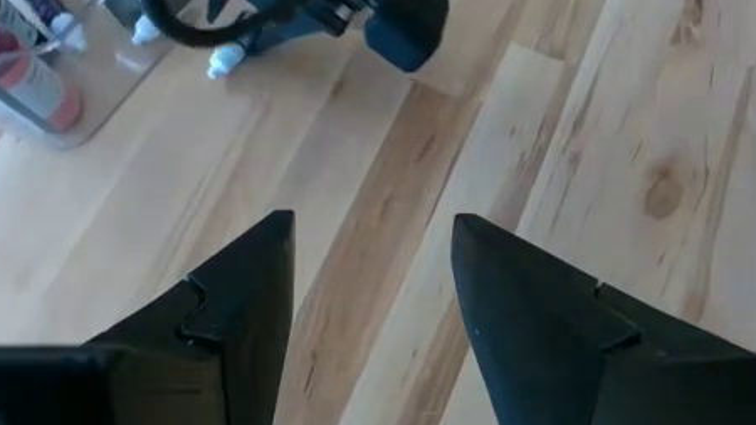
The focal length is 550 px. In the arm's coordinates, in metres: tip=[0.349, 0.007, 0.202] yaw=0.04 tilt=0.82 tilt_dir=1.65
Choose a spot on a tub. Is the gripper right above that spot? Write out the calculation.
Tub: pixel (44, 131)
Spot straight below the gripper: (370, 353)
Error right in the image ≈ -0.197 m
Error up in the image ≈ 0.128 m
Image right, in the arm's axes = (cos(yaw), sin(yaw)) = (cos(0.04), sin(0.04)) = (0.999, 0.040)
Image up, in the arm's axes = (-sin(yaw), cos(yaw)) = (-0.040, 0.999)
Move = error right × image right + error up × image up = -0.197 × (0.999, 0.040) + 0.128 × (-0.040, 0.999) = (-0.202, 0.120) m
Goal = tip + move = (0.349, 0.007) + (-0.202, 0.120) = (0.147, 0.127) m
Length of the move = √((-0.202)² + 0.120²) = 0.235 m
Lined up (within 0.02 m)? 0.235 ≥ 0.02, so no
